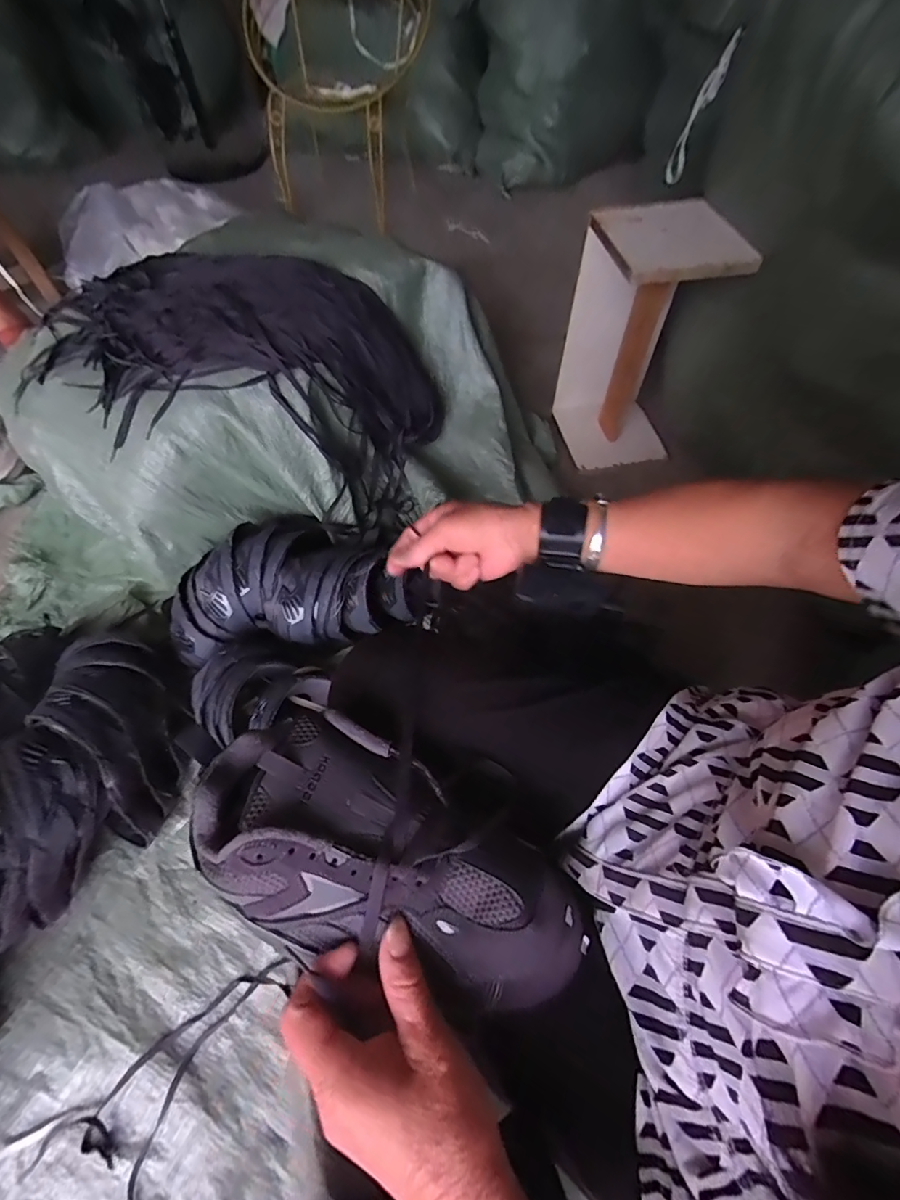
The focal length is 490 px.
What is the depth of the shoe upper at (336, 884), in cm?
29.1
